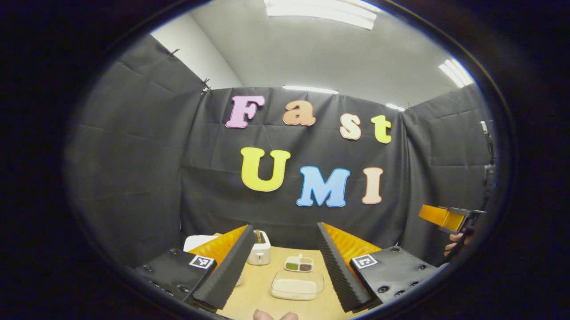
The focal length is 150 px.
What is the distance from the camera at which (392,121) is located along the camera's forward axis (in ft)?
2.522

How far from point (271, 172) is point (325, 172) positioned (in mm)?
364

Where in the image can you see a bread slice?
(258, 235)

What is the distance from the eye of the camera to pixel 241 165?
0.989m

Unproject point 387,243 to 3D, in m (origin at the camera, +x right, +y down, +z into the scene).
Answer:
(0.688, 0.615, 0.612)

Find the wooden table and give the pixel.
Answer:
[260, 284]

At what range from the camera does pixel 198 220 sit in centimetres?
90.8

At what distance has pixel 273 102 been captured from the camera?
1067 mm

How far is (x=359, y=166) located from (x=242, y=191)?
2.668ft

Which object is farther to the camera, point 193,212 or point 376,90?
point 376,90

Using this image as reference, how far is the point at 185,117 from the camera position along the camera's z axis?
0.962m

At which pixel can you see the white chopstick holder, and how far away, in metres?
(259, 253), 0.589 metres

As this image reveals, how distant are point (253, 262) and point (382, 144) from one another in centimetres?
111.1

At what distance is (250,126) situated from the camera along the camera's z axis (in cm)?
104.8

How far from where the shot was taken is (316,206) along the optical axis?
2.852 ft

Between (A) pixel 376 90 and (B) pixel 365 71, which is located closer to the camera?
(B) pixel 365 71

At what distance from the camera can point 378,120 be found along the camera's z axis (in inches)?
31.65

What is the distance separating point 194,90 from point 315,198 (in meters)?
1.518

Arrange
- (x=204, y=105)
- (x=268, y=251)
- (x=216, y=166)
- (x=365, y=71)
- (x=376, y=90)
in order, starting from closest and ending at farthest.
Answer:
(x=268, y=251), (x=216, y=166), (x=204, y=105), (x=365, y=71), (x=376, y=90)

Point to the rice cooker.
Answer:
(200,242)

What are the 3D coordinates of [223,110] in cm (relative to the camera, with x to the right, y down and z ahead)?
(-53.1, -52.0, 107.5)
